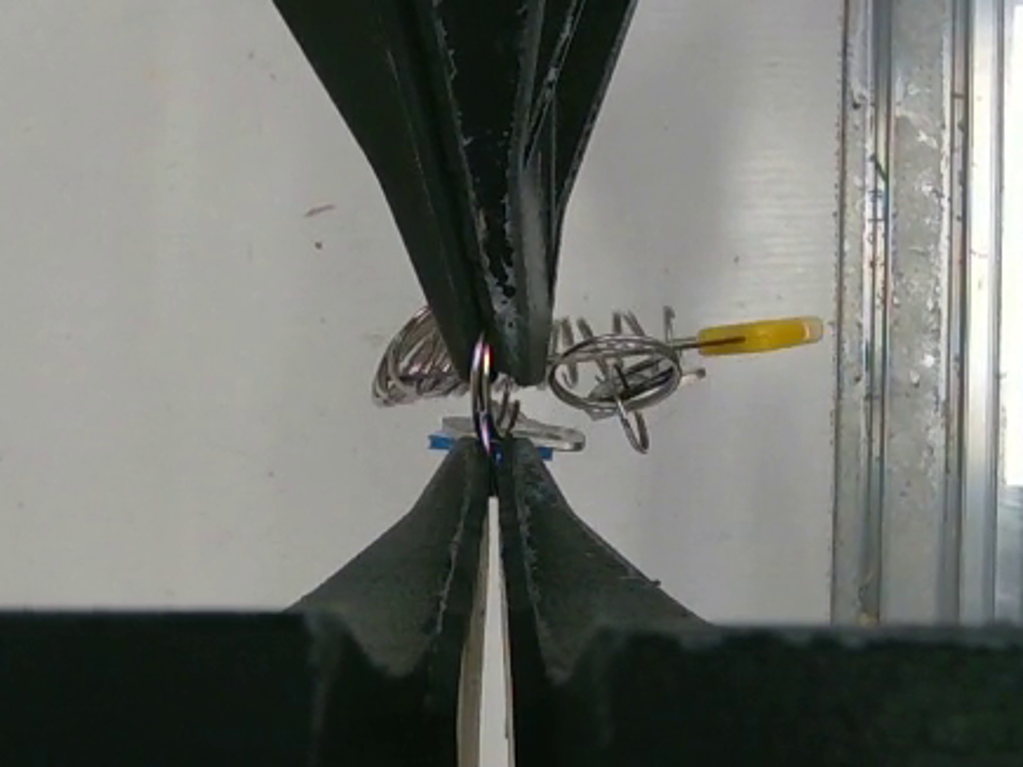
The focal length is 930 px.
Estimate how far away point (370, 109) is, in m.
0.115
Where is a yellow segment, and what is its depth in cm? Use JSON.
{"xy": [767, 335], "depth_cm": 38.0}
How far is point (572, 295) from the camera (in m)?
0.404
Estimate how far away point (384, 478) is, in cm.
42.3
